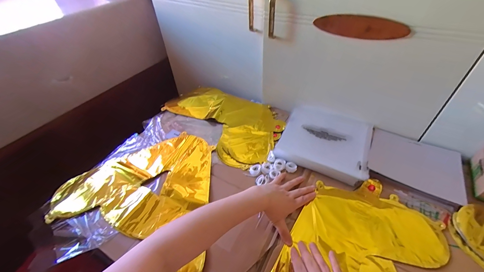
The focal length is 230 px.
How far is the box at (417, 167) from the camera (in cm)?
55.3
